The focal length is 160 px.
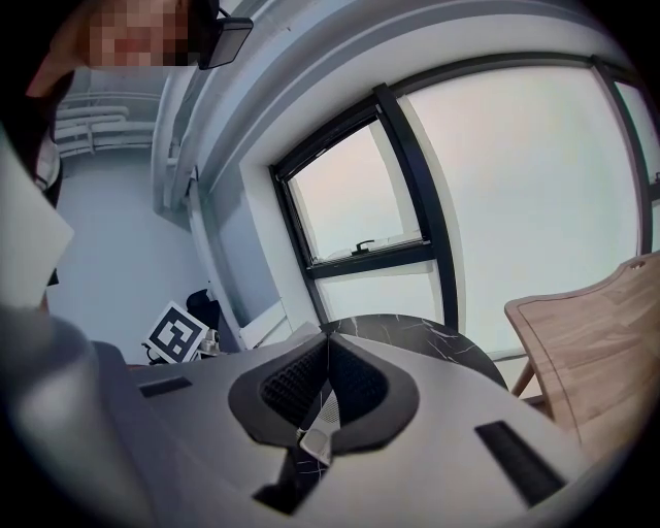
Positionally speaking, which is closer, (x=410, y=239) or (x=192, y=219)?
(x=410, y=239)

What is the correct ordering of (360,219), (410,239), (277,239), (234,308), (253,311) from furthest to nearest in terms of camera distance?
1. (234,308)
2. (253,311)
3. (277,239)
4. (360,219)
5. (410,239)

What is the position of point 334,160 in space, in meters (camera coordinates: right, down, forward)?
(0.029, -0.648, 0.895)

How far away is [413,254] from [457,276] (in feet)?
0.892

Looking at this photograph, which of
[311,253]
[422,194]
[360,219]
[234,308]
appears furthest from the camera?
[234,308]

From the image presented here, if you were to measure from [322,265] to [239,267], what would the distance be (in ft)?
2.414

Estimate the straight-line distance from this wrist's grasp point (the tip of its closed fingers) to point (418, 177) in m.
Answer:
0.778

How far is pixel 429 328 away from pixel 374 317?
23.5cm

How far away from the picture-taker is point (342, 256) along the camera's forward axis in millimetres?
1072

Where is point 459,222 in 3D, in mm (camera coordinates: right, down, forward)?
(644, -196, 634)

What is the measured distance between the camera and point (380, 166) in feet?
2.534

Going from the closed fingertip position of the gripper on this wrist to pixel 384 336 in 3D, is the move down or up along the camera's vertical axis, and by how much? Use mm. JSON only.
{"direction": "down", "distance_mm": 202}

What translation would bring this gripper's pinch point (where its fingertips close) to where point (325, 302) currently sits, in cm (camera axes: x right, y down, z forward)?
(-3.2, 28.3, 114.0)

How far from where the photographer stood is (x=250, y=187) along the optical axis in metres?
0.930

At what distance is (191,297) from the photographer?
122.9 cm

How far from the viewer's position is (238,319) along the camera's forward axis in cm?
157.4

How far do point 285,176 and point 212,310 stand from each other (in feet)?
4.270

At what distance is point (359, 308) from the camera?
109.2 cm

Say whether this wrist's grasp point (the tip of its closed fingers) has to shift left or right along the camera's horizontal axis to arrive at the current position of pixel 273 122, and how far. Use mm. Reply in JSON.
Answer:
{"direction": "left", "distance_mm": 292}

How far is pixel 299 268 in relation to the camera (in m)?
1.179

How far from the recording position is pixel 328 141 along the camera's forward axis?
31.46 inches

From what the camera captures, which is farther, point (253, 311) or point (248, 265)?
point (253, 311)

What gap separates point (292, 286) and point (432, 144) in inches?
47.17

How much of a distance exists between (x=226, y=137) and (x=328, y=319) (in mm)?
1625

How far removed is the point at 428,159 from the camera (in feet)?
1.949

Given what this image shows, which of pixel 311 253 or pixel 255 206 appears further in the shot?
pixel 311 253

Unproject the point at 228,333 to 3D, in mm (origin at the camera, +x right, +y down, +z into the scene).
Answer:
(-931, 661, 1206)
